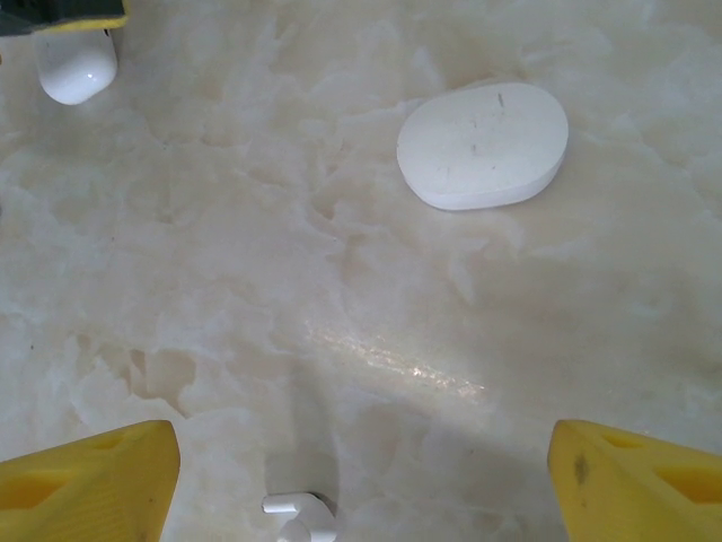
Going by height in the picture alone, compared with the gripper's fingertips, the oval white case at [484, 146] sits higher.
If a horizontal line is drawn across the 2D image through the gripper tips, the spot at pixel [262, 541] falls below it.
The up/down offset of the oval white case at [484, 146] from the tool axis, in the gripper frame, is 5 centimetres up.
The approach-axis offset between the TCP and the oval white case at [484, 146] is 9 centimetres.
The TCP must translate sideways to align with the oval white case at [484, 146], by 4 centimetres to the right.
